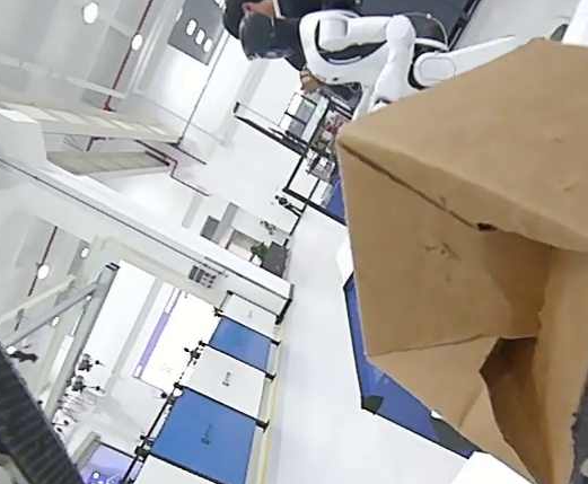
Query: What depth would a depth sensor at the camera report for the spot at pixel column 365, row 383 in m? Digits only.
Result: 0.77
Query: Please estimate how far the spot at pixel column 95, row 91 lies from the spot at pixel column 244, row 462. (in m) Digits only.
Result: 6.98
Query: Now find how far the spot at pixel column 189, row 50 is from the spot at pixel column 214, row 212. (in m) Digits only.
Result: 2.70
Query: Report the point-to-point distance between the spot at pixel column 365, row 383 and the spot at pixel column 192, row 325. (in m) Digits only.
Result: 7.44
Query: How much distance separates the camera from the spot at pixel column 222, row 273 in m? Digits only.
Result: 8.19
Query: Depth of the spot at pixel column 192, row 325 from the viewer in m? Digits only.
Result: 7.97
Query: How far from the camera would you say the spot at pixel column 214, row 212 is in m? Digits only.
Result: 9.10
